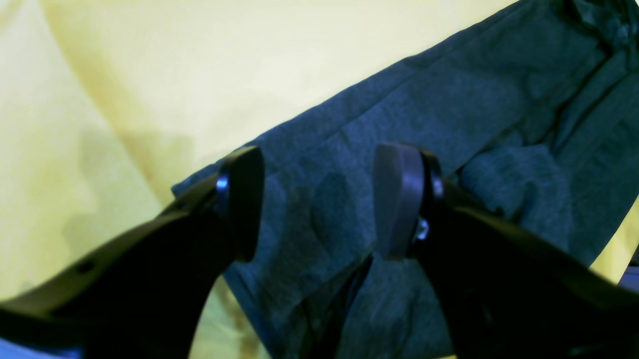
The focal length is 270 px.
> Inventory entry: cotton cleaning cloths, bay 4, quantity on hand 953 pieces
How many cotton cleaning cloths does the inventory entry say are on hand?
953 pieces
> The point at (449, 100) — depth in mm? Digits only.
188
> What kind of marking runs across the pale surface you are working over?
It has thin, faint straight lines with small marks along them.
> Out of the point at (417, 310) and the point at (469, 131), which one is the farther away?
point at (469, 131)
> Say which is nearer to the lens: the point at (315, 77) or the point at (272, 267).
point at (272, 267)
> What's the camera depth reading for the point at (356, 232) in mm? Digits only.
158
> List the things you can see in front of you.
Gripper fingers, a dark blue cloth, a pale surface
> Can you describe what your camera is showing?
A crumpled dark blue cloth lies on a pale yellowish surface, with two dark gripper fingers reaching in from the bottom of the view.
